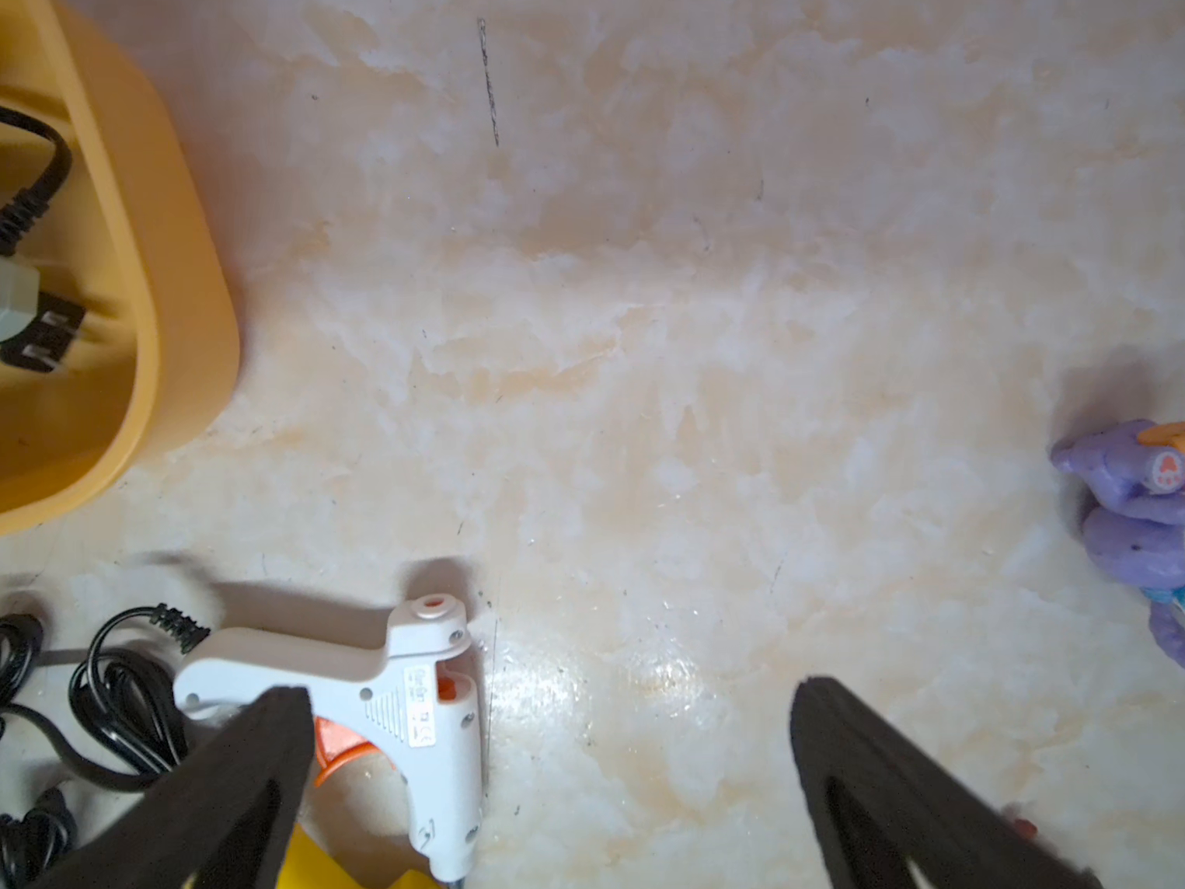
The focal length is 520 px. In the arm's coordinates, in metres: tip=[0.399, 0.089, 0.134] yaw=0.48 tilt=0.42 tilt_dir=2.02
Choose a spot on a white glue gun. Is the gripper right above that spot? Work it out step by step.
White glue gun: pixel (378, 692)
Going straight down, the gripper lands at: (542, 545)
Gap right in the picture ≈ -0.063 m
Gap up in the picture ≈ -0.048 m
Picture right, in the arm's axes = (cos(yaw), sin(yaw)) = (cos(0.48), sin(0.48)) = (0.887, 0.462)
Picture up, in the arm's axes = (-sin(yaw), cos(yaw)) = (-0.462, 0.887)
Move = gap right * picture right + gap up * picture up = -0.063 * (0.887, 0.462) + (-0.048) * (-0.462, 0.887) = (-0.034, -0.072) m
Goal = tip + move = (0.399, 0.089) + (-0.034, -0.072) = (0.365, 0.017) m
Length of the move = sqrt((-0.034)^2 + (-0.072)^2) = 0.080 m
Lined up (within 0.02 m)? 0.080 >= 0.02, so no
